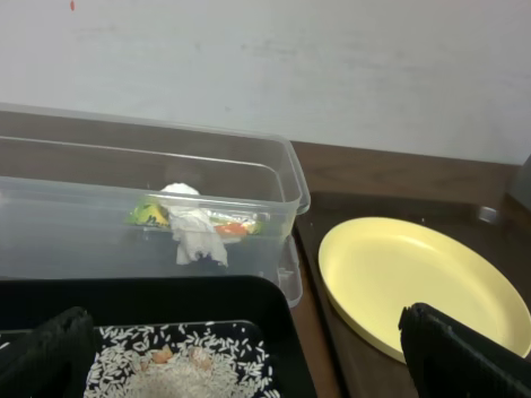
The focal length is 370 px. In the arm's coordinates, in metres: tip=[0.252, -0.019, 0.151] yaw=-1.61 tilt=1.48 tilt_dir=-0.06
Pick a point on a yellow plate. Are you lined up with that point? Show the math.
Yellow plate: at (394, 266)
Where the gripper would land, going straight down: below the image
Error right in the image ≈ 0.177 m
Error up in the image ≈ 0.212 m
Image right, in the arm's axes = (cos(yaw), sin(yaw)) = (cos(-1.61), sin(-1.61)) = (-0.039, -0.999)
Image up, in the arm's axes = (-sin(yaw), cos(yaw)) = (0.999, -0.039)
Move = error right × image right + error up × image up = 0.177 × (-0.039, -0.999) + 0.212 × (0.999, -0.039) = (0.205, -0.185) m
Target = tip + move = (0.252, -0.019) + (0.205, -0.185) = (0.457, -0.204) m
Distance to move = √(0.205² + (-0.185)²) = 0.276 m
Lined up (within 0.02 m)? 0.276 ≥ 0.02, so no
